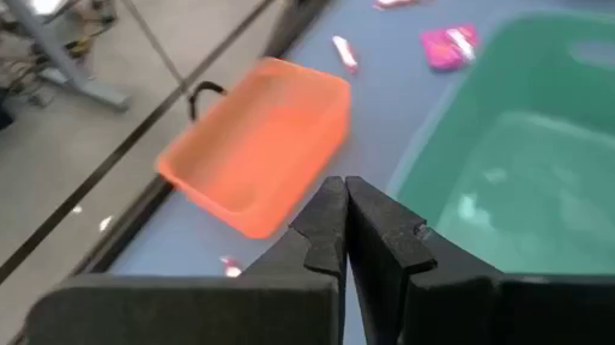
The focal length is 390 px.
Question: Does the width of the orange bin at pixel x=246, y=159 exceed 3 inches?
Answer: Yes

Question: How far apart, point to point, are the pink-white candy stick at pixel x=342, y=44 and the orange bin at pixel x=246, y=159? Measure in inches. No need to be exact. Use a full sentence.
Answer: The real-world distance between the pink-white candy stick at pixel x=342, y=44 and the orange bin at pixel x=246, y=159 is approximately 9 inches.

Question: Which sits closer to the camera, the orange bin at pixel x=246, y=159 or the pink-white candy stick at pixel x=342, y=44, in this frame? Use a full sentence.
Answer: Between the orange bin at pixel x=246, y=159 and the pink-white candy stick at pixel x=342, y=44, the one that comes first in depth is the orange bin.

